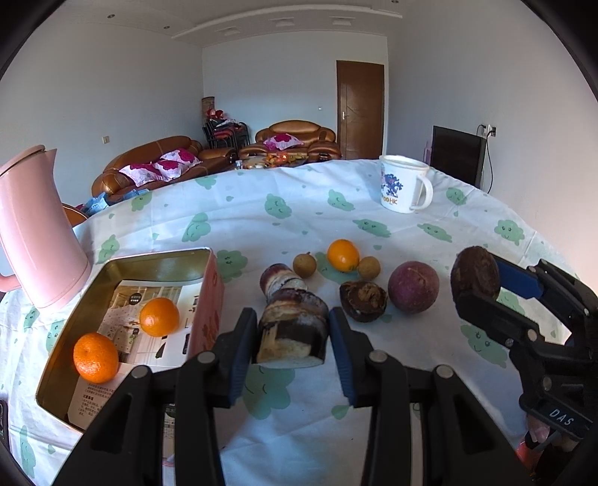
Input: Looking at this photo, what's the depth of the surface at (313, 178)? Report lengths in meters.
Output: 0.432
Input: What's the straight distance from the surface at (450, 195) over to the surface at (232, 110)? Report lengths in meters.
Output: 4.443
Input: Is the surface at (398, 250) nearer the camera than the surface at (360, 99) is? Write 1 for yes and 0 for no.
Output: 1
